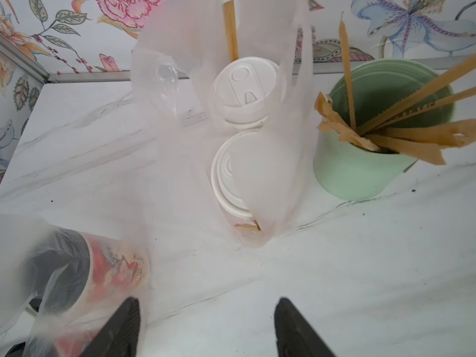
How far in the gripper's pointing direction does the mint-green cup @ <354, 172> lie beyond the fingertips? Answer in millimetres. 182 millimetres
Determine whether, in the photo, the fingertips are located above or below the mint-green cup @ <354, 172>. Below
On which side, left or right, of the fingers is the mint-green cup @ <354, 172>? Right
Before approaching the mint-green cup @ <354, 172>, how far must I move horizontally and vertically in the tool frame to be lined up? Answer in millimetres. 166 millimetres to the right; 27 millimetres down
